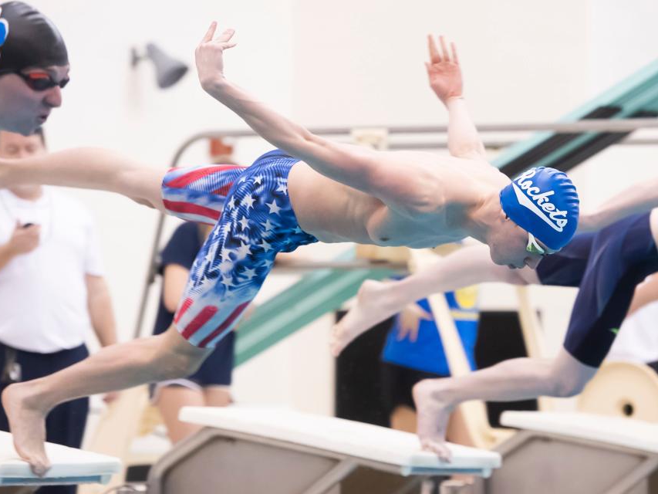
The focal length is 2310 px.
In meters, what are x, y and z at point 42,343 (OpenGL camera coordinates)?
(-1.10, -0.37, -8.90)

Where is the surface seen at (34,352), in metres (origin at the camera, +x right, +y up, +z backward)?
(-1.14, -0.41, -8.91)

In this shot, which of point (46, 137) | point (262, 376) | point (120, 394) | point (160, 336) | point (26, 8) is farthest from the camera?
point (262, 376)

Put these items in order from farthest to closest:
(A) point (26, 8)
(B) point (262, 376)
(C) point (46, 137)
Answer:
(B) point (262, 376)
(C) point (46, 137)
(A) point (26, 8)

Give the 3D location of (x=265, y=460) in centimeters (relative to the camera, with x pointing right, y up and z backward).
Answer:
(-25, -85, -927)

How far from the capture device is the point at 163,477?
9710mm

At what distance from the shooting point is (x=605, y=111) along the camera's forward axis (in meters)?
11.9

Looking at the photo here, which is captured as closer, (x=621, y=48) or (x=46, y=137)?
(x=46, y=137)

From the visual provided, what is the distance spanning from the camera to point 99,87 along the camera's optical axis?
53.2ft

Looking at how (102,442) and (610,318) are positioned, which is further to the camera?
(102,442)

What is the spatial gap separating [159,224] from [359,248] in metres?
1.09

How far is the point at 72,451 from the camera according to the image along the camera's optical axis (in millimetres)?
7725

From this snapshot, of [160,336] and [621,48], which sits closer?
[160,336]

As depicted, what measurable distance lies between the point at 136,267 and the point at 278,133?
34.3 ft

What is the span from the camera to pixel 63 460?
7.34 metres

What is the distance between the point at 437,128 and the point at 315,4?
8.33 m

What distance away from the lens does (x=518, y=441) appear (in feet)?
34.5

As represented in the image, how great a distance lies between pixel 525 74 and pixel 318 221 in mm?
11939

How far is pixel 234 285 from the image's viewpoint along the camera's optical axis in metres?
7.72

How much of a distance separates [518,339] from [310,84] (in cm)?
350

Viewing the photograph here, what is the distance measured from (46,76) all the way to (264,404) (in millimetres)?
12454

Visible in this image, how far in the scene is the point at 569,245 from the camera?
31.6 ft

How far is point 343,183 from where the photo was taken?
680 cm
